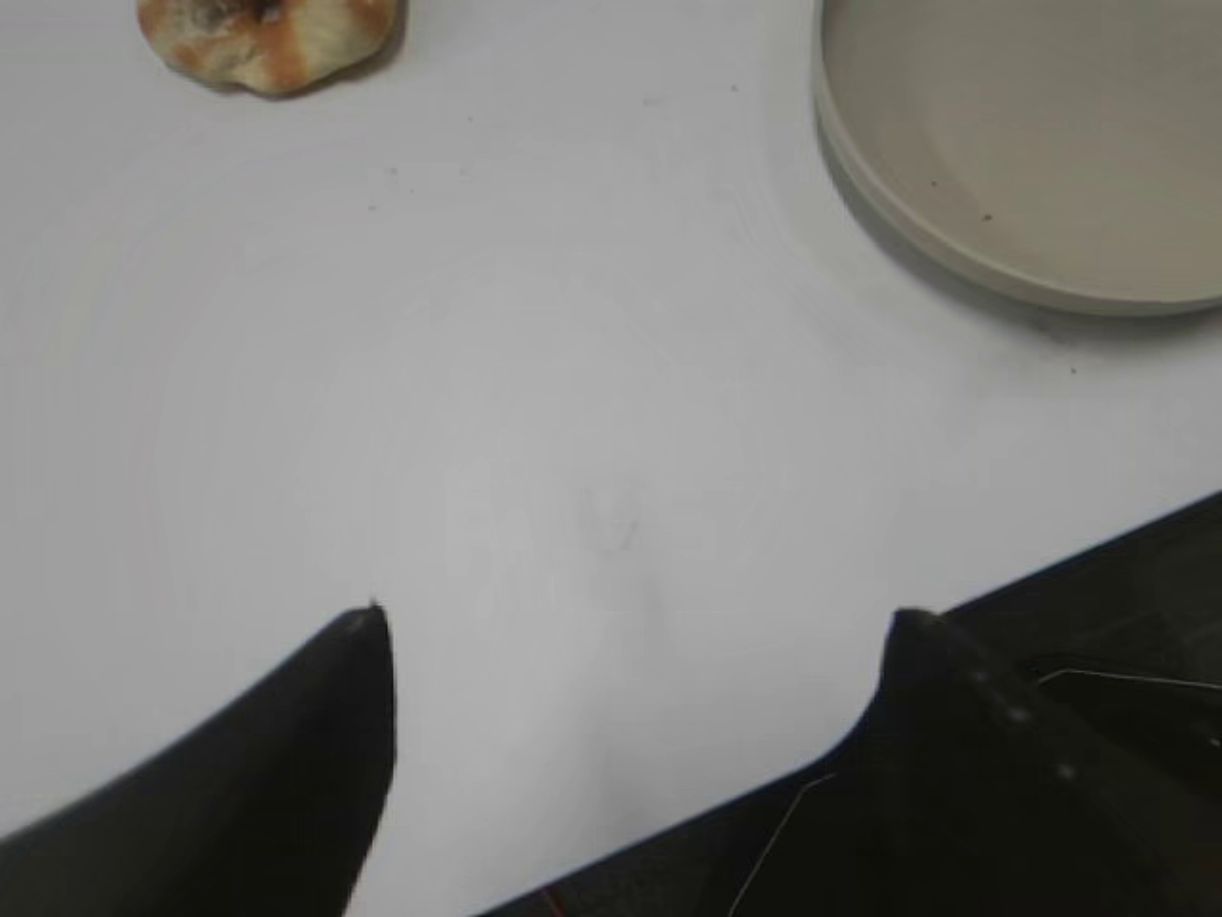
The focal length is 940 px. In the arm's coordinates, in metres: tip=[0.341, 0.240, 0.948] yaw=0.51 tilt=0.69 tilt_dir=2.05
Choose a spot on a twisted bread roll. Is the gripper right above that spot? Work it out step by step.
Twisted bread roll: pixel (272, 35)
Spot straight below the gripper: (605, 714)
Gap right in the picture ~ -0.135 m
Gap up in the picture ~ 0.258 m
Picture right, in the arm's axes = (cos(yaw), sin(yaw)) = (cos(0.51), sin(0.51)) = (0.873, 0.488)
Picture up, in the arm's axes = (-sin(yaw), cos(yaw)) = (-0.488, 0.873)
Move = gap right * picture right + gap up * picture up = -0.135 * (0.873, 0.488) + 0.258 * (-0.488, 0.873) = (-0.244, 0.159) m
New position = tip + move = (0.341, 0.240) + (-0.244, 0.159) = (0.097, 0.399) m
Distance to move = sqrt((-0.244)**2 + 0.159**2) = 0.291 m
Lined up (within 0.02 m)? 0.291 >= 0.02, so no
